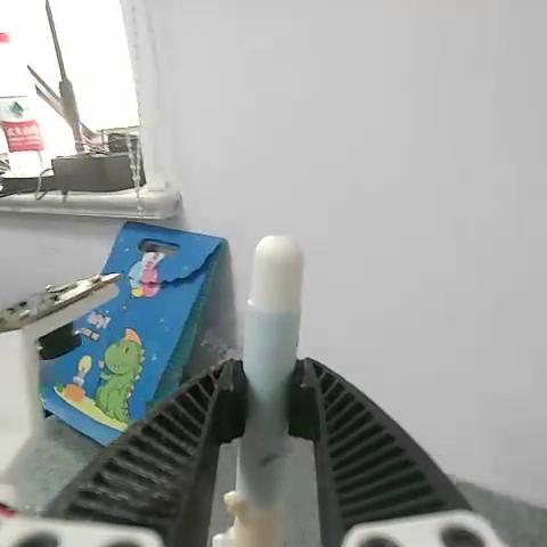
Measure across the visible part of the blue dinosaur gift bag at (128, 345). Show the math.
Actual span ≈ 26.0 cm
Opposite edges: (81, 431), (190, 233)
Span in the image = √((190 - 81)² + (431 - 233)²) = 226 px
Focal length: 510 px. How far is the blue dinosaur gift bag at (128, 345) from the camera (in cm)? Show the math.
Depth = focal length × actual span / span in the image = 510 × 26.0 / 226 = 58.7 cm
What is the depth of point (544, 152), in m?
0.39
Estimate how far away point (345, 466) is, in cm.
9.1
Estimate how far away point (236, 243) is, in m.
0.61
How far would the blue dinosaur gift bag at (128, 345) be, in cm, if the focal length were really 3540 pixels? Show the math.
Depth = focal length × actual span / span in the image = 3540 × 26.0 / 226 = 407.3 cm
